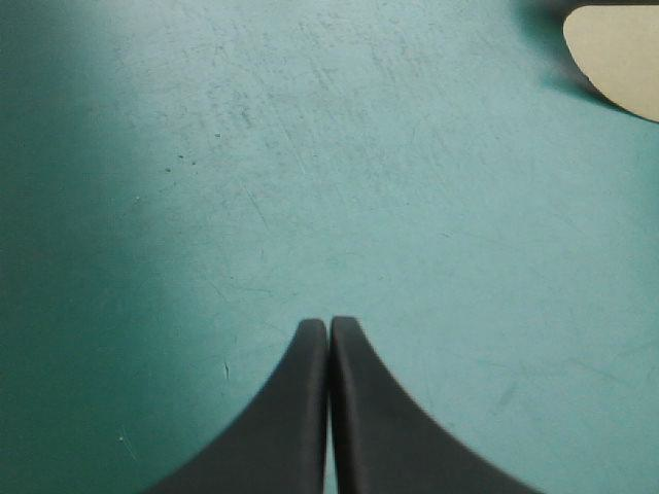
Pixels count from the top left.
the surface at (x=291, y=288) distance from lens (mm) = 293
camera-to-surface at (x=497, y=275) distance (mm) = 304
viewer distance to the surface at (x=470, y=421) (mm) = 257
the surface at (x=293, y=478) distance to camera (mm) = 60
the surface at (x=556, y=204) vs the surface at (x=49, y=277) nearer = surface at (x=49, y=277)
depth at the surface at (x=496, y=367) (mm) = 273
